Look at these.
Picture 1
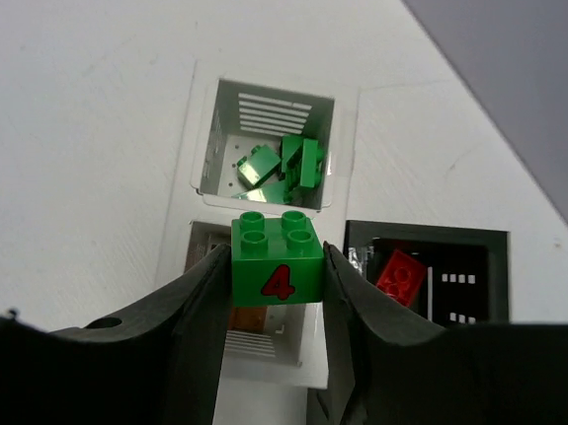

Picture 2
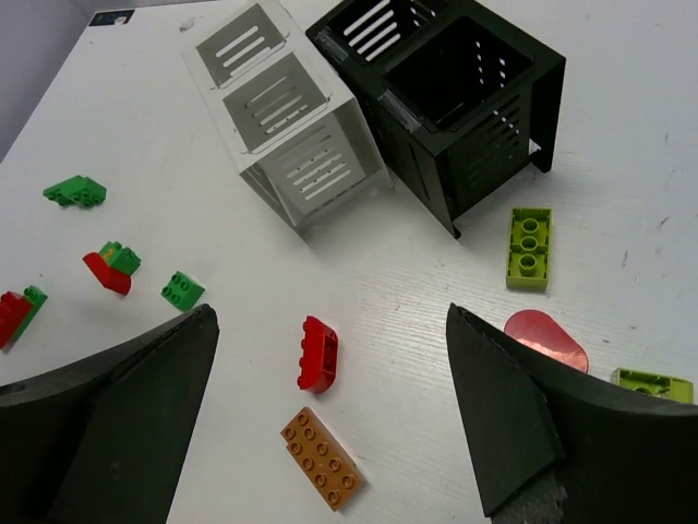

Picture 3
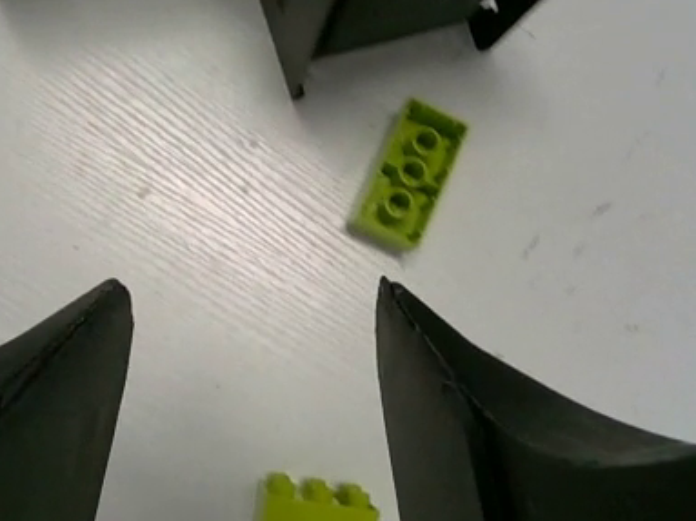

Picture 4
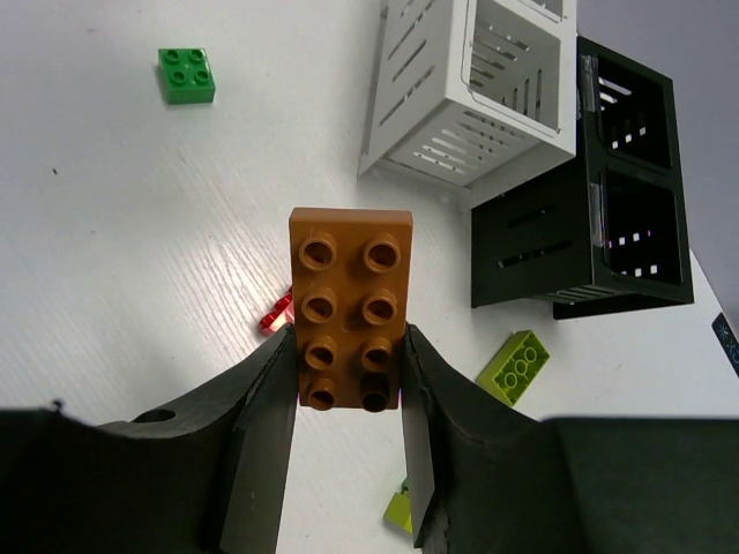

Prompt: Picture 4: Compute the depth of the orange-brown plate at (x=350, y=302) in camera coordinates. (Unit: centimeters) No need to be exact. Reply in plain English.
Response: Estimated at 12 cm.

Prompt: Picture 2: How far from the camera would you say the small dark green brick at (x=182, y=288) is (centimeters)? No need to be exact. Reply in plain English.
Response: I'd say 45 cm.

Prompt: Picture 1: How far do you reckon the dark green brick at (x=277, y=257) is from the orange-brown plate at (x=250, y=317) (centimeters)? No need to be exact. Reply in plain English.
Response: I'd say 20 cm.

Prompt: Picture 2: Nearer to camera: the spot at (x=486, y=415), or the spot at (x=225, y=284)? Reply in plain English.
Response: The spot at (x=486, y=415) is nearer.

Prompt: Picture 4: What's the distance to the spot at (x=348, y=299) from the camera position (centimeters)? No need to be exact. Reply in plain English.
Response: About 12 cm from the camera.

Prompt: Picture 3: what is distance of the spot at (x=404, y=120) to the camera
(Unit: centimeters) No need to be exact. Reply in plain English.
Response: Somewhere near 33 cm.

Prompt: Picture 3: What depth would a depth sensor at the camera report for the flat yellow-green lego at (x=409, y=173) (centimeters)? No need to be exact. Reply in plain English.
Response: Depth: 34 cm.

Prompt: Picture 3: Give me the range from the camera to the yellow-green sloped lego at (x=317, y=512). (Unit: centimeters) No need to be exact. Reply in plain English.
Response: 29 cm.

